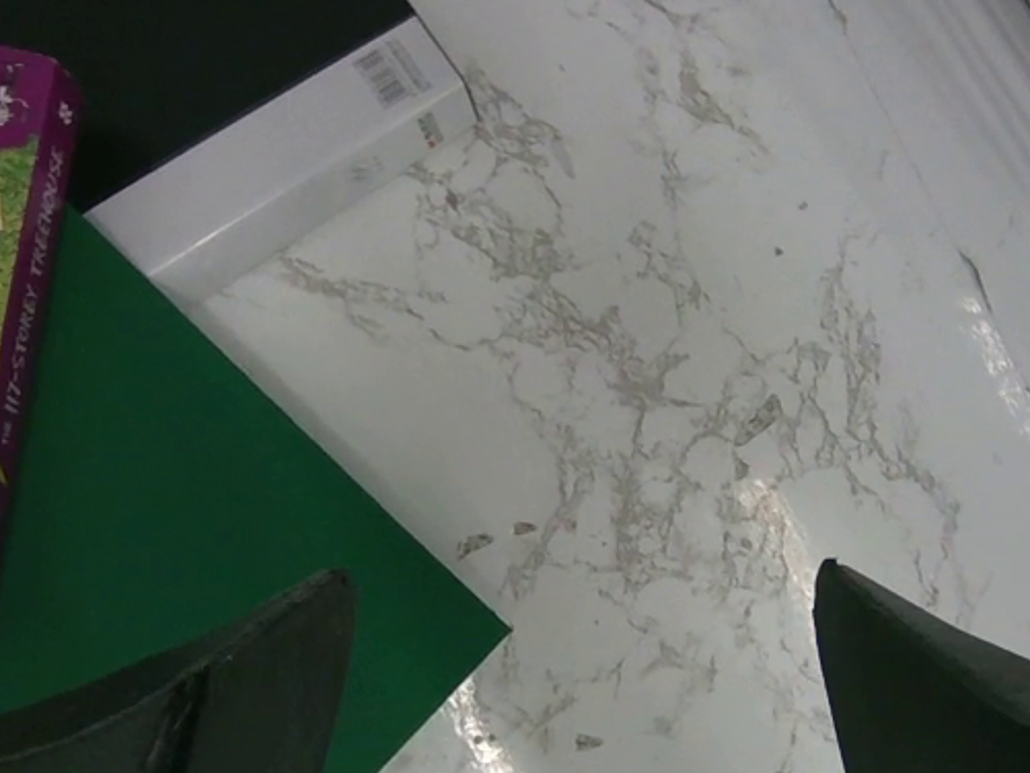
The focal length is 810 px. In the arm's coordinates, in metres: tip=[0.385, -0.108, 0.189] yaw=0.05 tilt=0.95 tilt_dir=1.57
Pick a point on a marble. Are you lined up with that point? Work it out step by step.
Marble: pixel (716, 321)
Where the gripper would land if lowered straight down: (558, 562)
Gap right in the image ≈ 0.065 m
Gap up in the image ≈ 0.098 m
Image right, in the arm's axes = (cos(yaw), sin(yaw)) = (cos(0.05), sin(0.05)) = (0.999, 0.050)
Image up, in the arm's axes = (-sin(yaw), cos(yaw)) = (-0.050, 0.999)
Move = gap right * image right + gap up * image up = 0.065 * (0.999, 0.050) + 0.098 * (-0.050, 0.999) = (0.060, 0.101) m
Goal = tip + move = (0.385, -0.108) + (0.060, 0.101) = (0.445, -0.007) m
Length of the move = sqrt(0.060^2 + 0.101^2) = 0.117 m
Lined up (within 0.02 m)? 0.117 >= 0.02, so no
